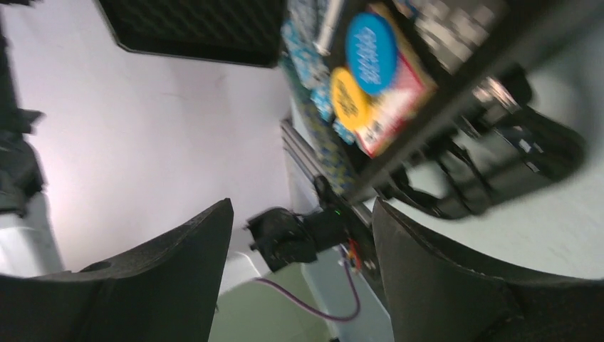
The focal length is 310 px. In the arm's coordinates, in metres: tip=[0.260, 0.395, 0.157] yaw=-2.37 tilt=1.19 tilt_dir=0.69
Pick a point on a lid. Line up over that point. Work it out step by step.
Lid: pixel (349, 97)
Spot straight below the gripper: (498, 142)
Gap right in the image ~ -0.092 m
Gap up in the image ~ -0.013 m (measured in the arm's xy plane; from this camera angle, the point appears above the landing spot)
Image right, in the arm's axes = (cos(yaw), sin(yaw)) = (cos(-2.37), sin(-2.37)) = (-0.717, -0.697)
Image up, in the arm's axes = (-sin(yaw), cos(yaw)) = (0.697, -0.717)
Move = gap right * image right + gap up * image up = -0.092 * (-0.717, -0.697) + (-0.013) * (0.697, -0.717) = (0.057, 0.073) m
Target = tip + move = (0.260, 0.395) + (0.057, 0.073) = (0.317, 0.468) m
Distance to move = sqrt(0.057**2 + 0.073**2) = 0.093 m
Lined up before the move (within 0.02 m)? 0.093 >= 0.02, so no
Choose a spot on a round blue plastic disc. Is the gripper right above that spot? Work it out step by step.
Round blue plastic disc: pixel (372, 53)
Spot straight below the gripper: (498, 142)
Gap right in the image ~ -0.074 m
Gap up in the image ~ 0.032 m
Image right, in the arm's axes = (cos(yaw), sin(yaw)) = (cos(-2.37), sin(-2.37)) = (-0.717, -0.697)
Image up, in the arm's axes = (-sin(yaw), cos(yaw)) = (0.697, -0.717)
Move = gap right * image right + gap up * image up = -0.074 * (-0.717, -0.697) + 0.032 * (0.697, -0.717) = (0.075, 0.029) m
Target = tip + move = (0.260, 0.395) + (0.075, 0.029) = (0.335, 0.424) m
Distance to move = sqrt(0.075**2 + 0.029**2) = 0.080 m
Lined up (within 0.02 m)? 0.080 >= 0.02, so no
